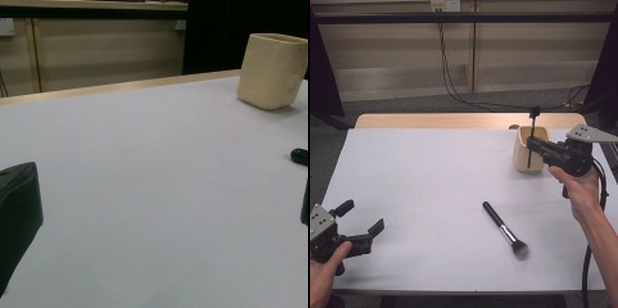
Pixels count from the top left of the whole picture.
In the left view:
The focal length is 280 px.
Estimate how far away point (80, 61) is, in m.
1.556
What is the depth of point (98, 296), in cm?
17.1
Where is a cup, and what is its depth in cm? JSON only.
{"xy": [275, 71], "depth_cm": 42.3}
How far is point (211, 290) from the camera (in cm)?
17.9
